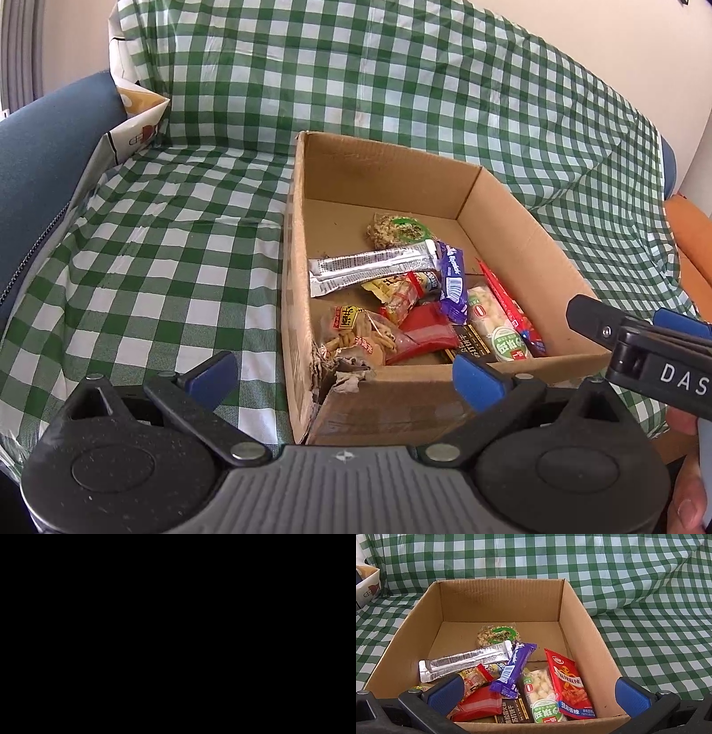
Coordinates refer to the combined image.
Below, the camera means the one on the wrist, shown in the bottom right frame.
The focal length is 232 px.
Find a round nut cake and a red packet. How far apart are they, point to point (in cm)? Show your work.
Round nut cake: pixel (499, 633), depth ≈ 42.6 cm
Red packet: pixel (478, 704), depth ≈ 29.0 cm
Difference in the image plane ≈ 9.0 cm
Depth difference = 42.6 - 29.0 = 13.6 cm
Total distance = √(difference in the image plane² + depth difference²) = √(9.0² + 13.6²) = 16.3 cm
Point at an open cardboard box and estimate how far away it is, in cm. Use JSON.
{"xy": [585, 626], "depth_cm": 34.7}
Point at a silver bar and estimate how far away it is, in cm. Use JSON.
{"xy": [464, 661], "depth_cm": 35.4}
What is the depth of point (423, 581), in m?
0.639
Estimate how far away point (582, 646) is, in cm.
36.4
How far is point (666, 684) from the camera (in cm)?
39.8
